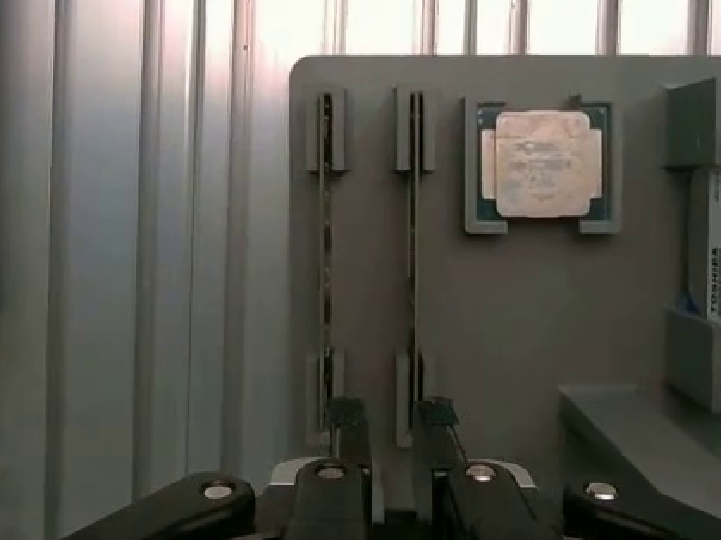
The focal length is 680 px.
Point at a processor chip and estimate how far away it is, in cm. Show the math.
Position in the image: (546, 150)
Opposite edges: (494, 164), (601, 164)
Size in the image = 601 - 494 = 107 px
True size ≈ 4.4 cm
Distance = focal length * true size / size in the image = 680 * 4.4 / 107 = 28.0 cm
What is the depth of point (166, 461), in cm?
30.0
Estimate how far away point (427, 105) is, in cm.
26.6
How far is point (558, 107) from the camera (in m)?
0.287
